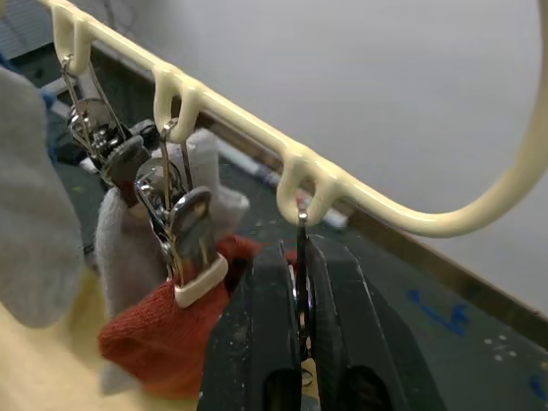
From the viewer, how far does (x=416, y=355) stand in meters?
0.063

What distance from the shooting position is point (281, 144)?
96 millimetres

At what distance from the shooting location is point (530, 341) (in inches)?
40.71

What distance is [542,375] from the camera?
0.981 m

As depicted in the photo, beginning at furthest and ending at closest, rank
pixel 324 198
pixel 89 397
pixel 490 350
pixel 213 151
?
pixel 490 350 > pixel 89 397 > pixel 213 151 > pixel 324 198

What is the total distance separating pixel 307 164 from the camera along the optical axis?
3.67 inches

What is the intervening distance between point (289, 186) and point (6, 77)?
165mm

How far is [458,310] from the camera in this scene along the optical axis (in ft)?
3.507

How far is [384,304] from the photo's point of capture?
72mm

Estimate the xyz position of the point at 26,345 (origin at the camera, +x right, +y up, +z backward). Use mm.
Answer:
(-193, -109, -289)

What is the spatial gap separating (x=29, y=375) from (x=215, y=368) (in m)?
0.294

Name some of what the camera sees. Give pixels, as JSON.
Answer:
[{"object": "end clip", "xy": [303, 269]}]

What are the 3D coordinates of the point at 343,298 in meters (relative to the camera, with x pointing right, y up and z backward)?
(0.013, -0.017, -0.072)

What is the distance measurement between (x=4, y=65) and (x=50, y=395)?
225 millimetres

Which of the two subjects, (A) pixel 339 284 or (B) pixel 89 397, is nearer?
(A) pixel 339 284

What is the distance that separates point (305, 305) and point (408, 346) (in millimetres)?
27

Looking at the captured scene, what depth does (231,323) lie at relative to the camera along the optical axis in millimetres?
69

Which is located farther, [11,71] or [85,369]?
[85,369]
